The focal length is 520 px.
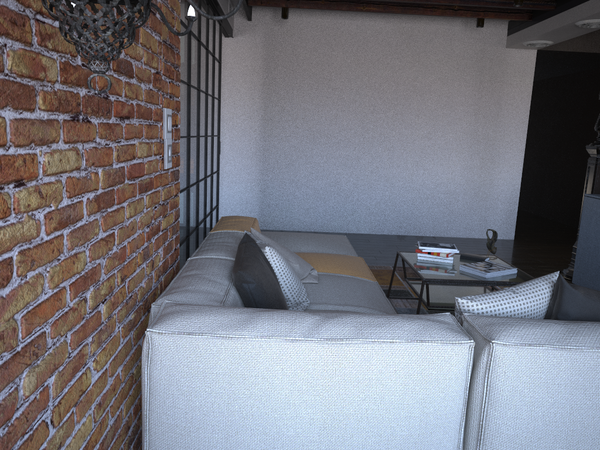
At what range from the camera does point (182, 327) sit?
1.59 m

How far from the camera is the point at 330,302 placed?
8.72 feet

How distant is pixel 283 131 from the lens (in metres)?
6.57

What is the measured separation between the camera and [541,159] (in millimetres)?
9304

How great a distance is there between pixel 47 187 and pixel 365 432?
44.6 inches

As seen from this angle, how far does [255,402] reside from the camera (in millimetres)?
1575

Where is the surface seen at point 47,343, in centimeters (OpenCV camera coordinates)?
(-58, 26, 119)

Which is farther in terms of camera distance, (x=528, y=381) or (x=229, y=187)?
(x=229, y=187)

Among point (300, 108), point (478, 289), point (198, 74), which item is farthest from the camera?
point (300, 108)

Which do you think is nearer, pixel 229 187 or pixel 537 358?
pixel 537 358

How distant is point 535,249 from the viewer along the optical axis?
6291 mm

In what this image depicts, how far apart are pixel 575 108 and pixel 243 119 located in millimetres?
5419

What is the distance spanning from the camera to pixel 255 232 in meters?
3.09

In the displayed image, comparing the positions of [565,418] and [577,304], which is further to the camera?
[577,304]

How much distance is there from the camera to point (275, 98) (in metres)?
6.50

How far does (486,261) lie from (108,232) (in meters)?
2.75

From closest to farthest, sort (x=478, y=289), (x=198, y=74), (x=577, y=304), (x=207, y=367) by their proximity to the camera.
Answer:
(x=207, y=367)
(x=577, y=304)
(x=478, y=289)
(x=198, y=74)

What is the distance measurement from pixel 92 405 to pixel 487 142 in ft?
20.3

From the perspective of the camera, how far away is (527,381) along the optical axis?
1.61m

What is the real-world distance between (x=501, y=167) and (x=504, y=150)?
0.72 feet

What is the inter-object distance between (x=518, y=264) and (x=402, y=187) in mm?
1831

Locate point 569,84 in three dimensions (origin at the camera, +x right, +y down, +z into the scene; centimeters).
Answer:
(440, -235, 849)

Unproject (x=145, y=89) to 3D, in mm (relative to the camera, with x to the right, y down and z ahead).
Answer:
(-569, -512, 1914)
